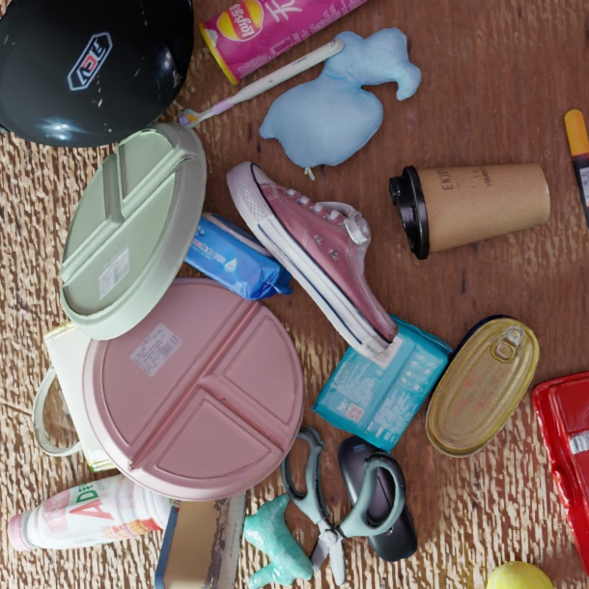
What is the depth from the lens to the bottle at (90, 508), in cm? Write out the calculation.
Edge pixels: (8, 538), (170, 499)
True size across the line of sight ≈ 17.9 cm
Apparent size = √((170 - 8)² + (538 - 499)²) = 167 px
Focal length ≈ 890 px
Depth = focal length × true size / apparent size = 890 × 17.9 / 167 = 95.4 cm
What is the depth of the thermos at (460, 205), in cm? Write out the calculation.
Edge pixels: (400, 217), (545, 174)
True size across the line of sight ≈ 14.6 cm
Apparent size = √((545 - 400)² + (217 - 174)²) = 151 px
Depth = focal length × true size / apparent size = 890 × 14.6 / 151 = 86.1 cm
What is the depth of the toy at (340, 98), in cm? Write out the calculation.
Edge pixels: (405, 35), (288, 157)
True size across the line of sight ≈ 17.0 cm
Apparent size = √((405 - 288)² + (157 - 35)²) = 169 px
Depth = focal length × true size / apparent size = 890 × 17.0 / 169 = 89.5 cm
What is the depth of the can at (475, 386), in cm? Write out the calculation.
Edge pixels: (520, 321), (443, 453)
True size across the line of sight ≈ 15.1 cm
Apparent size = √((520 - 443)² + (453 - 321)²) = 153 px
Depth = focal length × true size / apparent size = 890 × 15.1 / 153 = 87.8 cm
